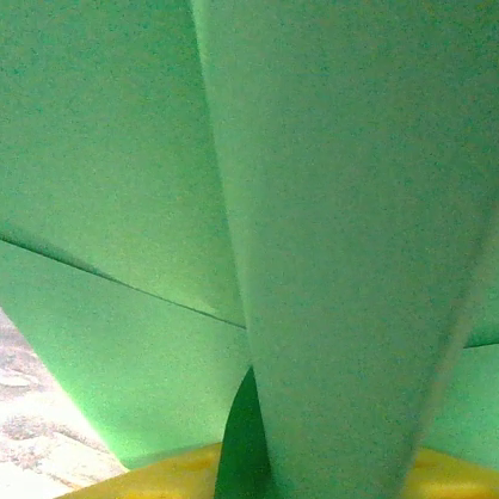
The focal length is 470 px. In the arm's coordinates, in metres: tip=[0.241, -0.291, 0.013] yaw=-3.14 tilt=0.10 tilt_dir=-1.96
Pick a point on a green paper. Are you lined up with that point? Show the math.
Green paper: pixel (152, 369)
Spot straight below the gripper: (303, 463)
Error right in the image ≈ -0.026 m
Error up in the image ≈ 0.023 m
Image right, in the arm's axes = (cos(yaw), sin(yaw)) = (cos(-3.14), sin(-3.14)) = (-1.000, -0.002)
Image up, in the arm's axes = (-sin(yaw), cos(yaw)) = (0.002, -1.000)
Move = error right × image right + error up × image up = -0.026 × (-1.000, -0.002) + 0.023 × (0.002, -1.000) = (0.026, -0.023) m
Goal = tip + move = (0.241, -0.291) + (0.026, -0.023) = (0.267, -0.314) m
Distance to move = √(0.026² + (-0.023)²) = 0.035 m
Lined up (within 0.02 m)? 0.035 ≥ 0.02, so no
